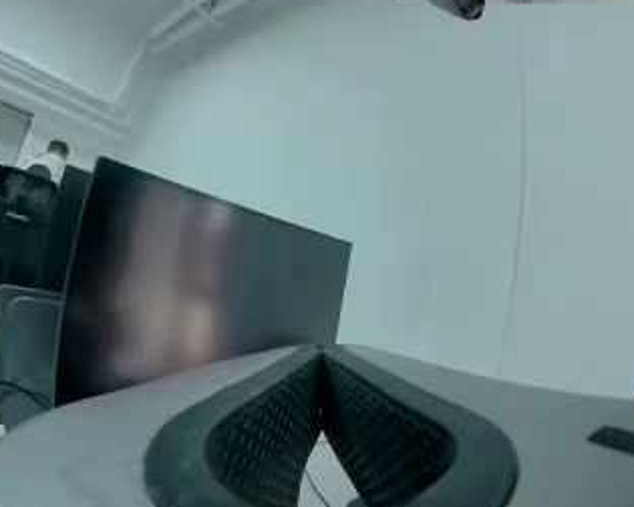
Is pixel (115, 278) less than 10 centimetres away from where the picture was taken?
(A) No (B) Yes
(A)

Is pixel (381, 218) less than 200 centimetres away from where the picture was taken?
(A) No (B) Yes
(B)

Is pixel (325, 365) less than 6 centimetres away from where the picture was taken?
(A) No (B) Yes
(A)

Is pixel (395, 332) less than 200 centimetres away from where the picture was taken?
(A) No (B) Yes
(B)

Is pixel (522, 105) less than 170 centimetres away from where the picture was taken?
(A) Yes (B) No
(A)

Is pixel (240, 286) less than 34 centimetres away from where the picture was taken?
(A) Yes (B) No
(B)

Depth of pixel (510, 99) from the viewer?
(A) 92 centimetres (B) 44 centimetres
(A)

